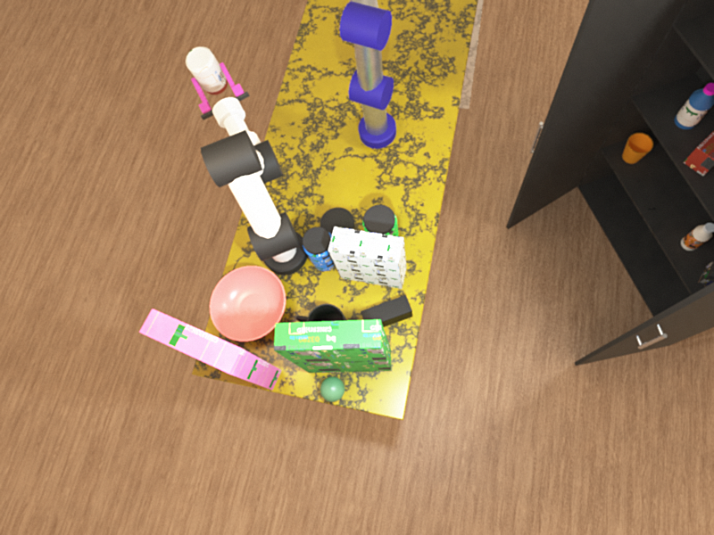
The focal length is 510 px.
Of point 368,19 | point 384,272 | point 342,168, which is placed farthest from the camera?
point 342,168

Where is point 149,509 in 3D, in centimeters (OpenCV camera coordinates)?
(-77.2, 90.2, 189.0)

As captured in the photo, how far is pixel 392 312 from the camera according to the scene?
1.179 m

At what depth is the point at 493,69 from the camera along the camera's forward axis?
7.698 ft

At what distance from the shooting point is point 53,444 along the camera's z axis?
2.018 m

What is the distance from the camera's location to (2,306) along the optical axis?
225.6 cm

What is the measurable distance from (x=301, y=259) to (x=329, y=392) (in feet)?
1.123

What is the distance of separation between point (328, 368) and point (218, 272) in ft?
3.866

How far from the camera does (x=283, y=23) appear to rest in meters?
2.600

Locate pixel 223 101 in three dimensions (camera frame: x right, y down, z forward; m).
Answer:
(-0.307, -0.383, 1.169)

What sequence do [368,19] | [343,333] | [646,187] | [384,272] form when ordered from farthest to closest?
[646,187] > [384,272] > [368,19] > [343,333]

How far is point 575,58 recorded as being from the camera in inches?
45.99

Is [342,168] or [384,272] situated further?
[342,168]

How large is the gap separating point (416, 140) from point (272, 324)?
628mm

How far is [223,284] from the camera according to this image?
4.175 ft

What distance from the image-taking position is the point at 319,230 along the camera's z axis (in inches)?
47.03

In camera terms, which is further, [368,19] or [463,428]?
[463,428]

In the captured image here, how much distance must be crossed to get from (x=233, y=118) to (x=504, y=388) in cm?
134.6

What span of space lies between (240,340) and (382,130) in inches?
25.86

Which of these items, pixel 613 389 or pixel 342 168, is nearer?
pixel 342 168

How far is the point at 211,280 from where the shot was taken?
85.45 inches

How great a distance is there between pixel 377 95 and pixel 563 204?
120.2 cm

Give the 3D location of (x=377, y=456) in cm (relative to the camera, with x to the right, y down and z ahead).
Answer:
(7.3, 69.1, 185.1)
